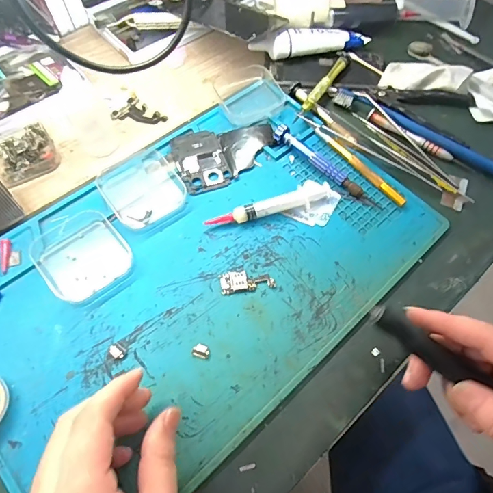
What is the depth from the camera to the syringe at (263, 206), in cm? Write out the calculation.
Edge pixels: (210, 225), (325, 183)
Physical span across the view ≈ 10.8 cm
Apparent span = √((325 - 210)² + (225 - 183)²) = 122 px
Focal length ≈ 390 px
Depth = focal length × physical span / apparent span = 390 × 10.8 / 122 = 34.5 cm
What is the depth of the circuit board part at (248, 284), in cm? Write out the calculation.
Edge pixels: (220, 286), (273, 278)
Physical span across the view ≈ 4.4 cm
Apparent span = √((273 - 220)² + (286 - 278)²) = 54 px
Depth = focal length × physical span / apparent span = 390 × 4.4 / 54 = 31.8 cm
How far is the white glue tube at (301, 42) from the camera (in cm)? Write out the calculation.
Edge pixels: (249, 49), (361, 34)
Physical span across the view ≈ 12.8 cm
Apparent span = √((361 - 249)² + (49 - 34)²) = 113 px
Depth = focal length × physical span / apparent span = 390 × 12.8 / 113 = 44.2 cm
